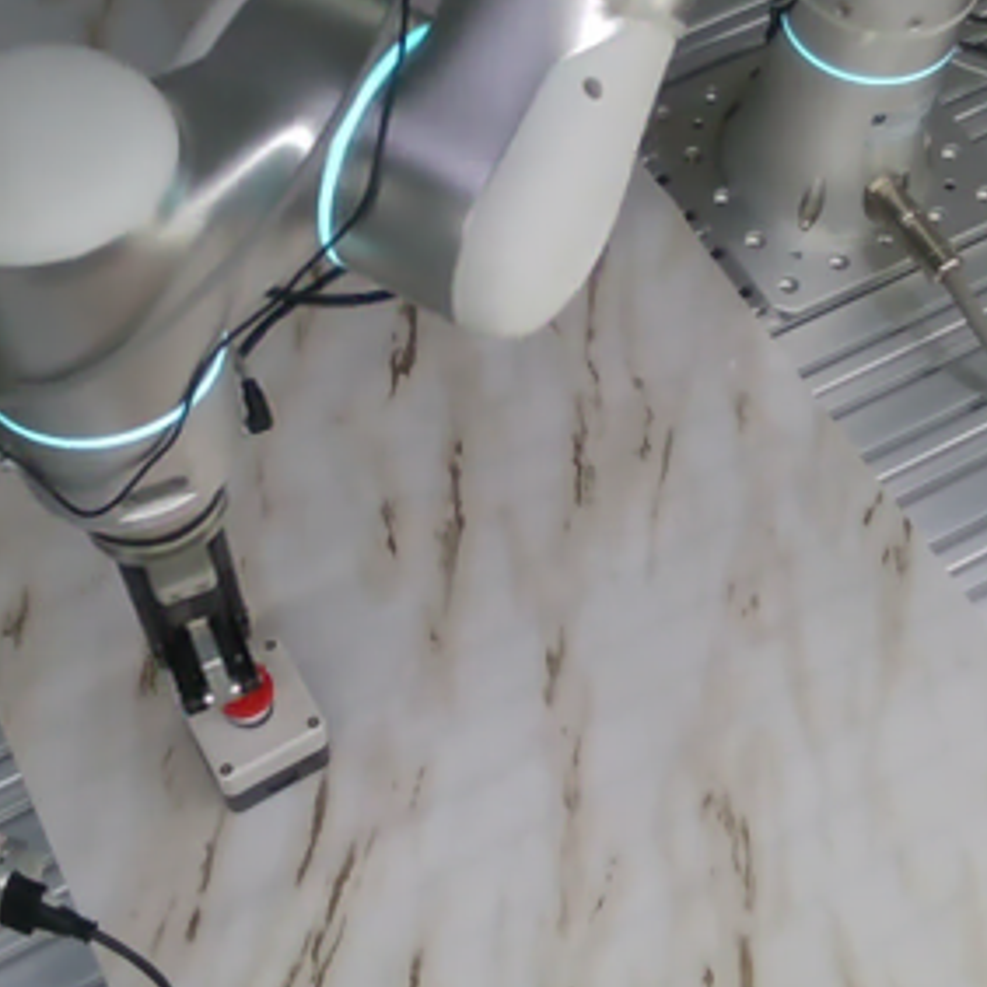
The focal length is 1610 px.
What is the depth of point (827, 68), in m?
1.095
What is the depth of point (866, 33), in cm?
105.6
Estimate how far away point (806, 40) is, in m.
1.092
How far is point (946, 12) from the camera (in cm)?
104.7
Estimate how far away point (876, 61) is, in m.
1.075
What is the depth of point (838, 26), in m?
1.062
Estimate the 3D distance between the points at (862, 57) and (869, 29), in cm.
2.6
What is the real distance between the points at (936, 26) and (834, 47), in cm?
6.6
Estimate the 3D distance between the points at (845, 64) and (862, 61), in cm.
1.3
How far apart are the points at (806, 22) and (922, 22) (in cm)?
7.7
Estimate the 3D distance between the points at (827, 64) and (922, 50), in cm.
6.2
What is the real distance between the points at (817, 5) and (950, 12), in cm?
8.5
